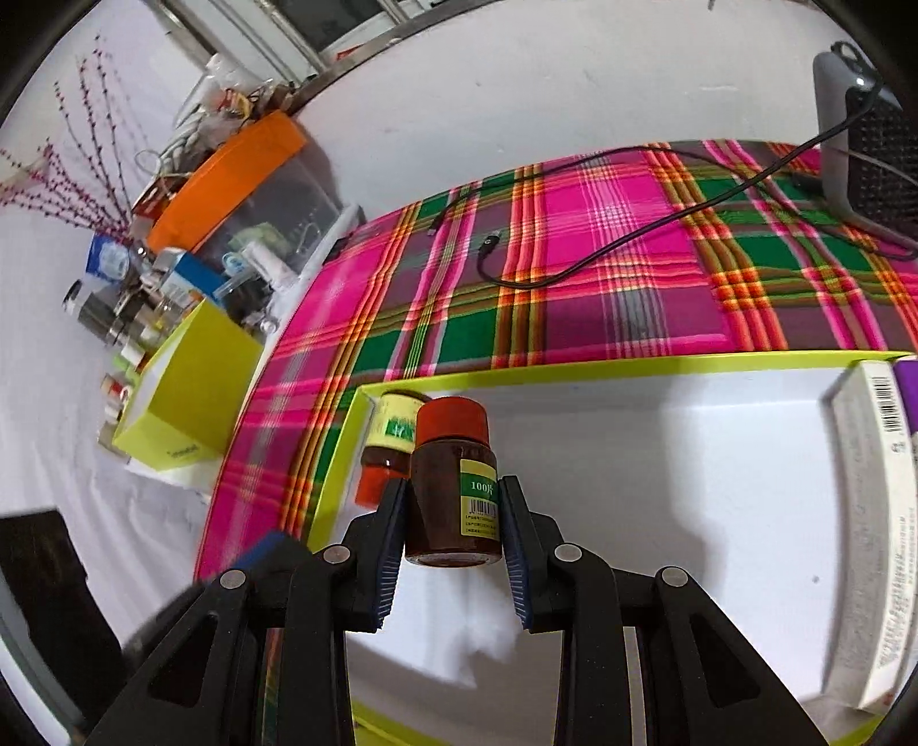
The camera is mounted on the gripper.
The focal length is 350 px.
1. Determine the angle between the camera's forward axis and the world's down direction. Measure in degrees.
45°.
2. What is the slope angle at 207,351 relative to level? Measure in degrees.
89°.
